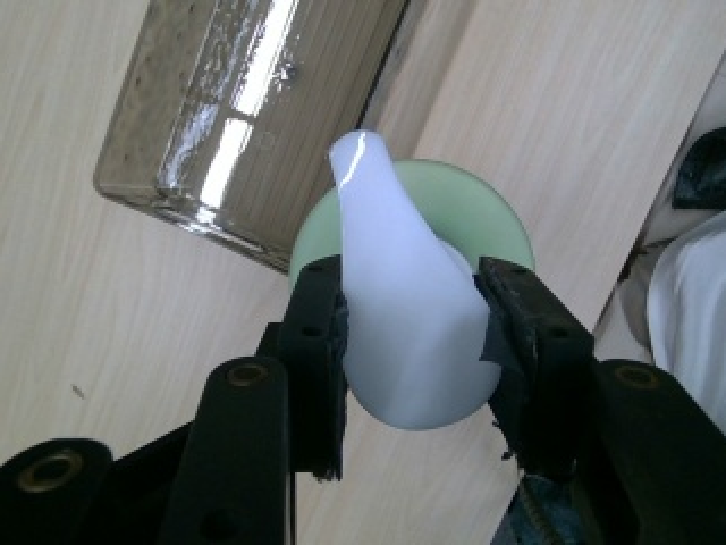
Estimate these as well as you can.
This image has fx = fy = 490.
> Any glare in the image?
Yes, bright reflections on the clear plastic.
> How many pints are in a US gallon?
Eight pints.
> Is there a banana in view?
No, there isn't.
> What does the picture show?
A black gripper holds the white pump top of a green container beside a clear, brownish plastic object on a light wood-grain surface.
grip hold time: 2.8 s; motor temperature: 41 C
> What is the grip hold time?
The grip hold time is 2.8 s.
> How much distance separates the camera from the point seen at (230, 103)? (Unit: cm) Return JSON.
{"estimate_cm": 38.7}
